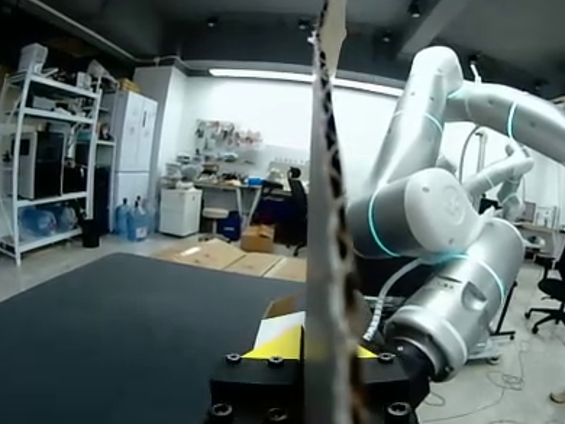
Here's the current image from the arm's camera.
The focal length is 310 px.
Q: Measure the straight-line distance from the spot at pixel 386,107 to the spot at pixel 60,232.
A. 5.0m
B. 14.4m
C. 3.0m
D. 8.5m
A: A
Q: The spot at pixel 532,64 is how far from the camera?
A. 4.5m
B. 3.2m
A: B
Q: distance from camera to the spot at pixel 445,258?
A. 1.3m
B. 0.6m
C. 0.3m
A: C
